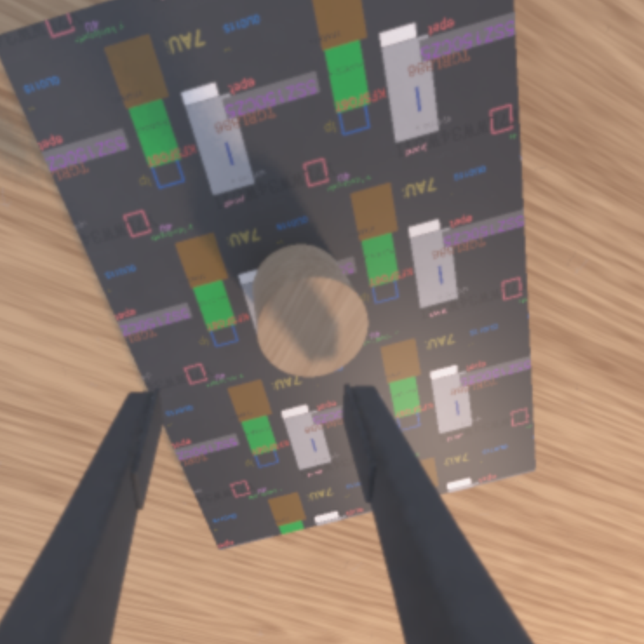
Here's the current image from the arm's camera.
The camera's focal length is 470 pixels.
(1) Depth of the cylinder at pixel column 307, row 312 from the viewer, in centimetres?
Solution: about 11.8 centimetres
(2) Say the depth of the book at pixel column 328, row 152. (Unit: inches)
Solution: about 5.0 inches
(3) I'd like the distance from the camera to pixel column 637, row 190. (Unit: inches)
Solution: about 6.8 inches
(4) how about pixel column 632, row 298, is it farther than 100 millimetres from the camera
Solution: yep
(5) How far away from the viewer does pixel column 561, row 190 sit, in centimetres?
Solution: about 16.8 centimetres
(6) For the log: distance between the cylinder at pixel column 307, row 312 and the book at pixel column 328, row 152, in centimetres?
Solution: about 4.6 centimetres
